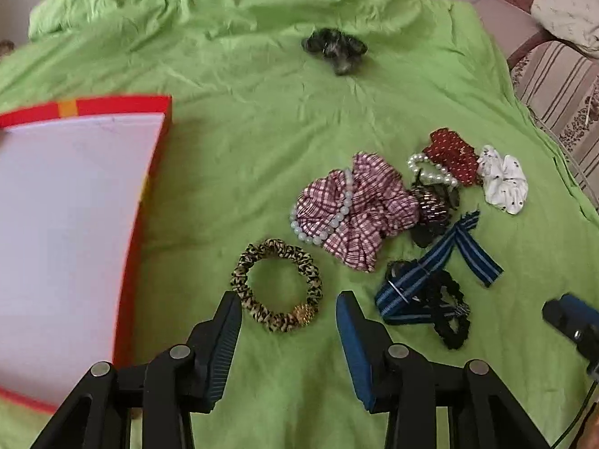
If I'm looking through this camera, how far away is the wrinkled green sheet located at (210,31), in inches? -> 14.7 inches
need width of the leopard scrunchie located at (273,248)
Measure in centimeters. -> 5.6 centimeters
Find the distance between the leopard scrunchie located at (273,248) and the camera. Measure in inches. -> 7.0 inches
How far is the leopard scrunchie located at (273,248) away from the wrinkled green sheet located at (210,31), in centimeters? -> 42.1 centimeters
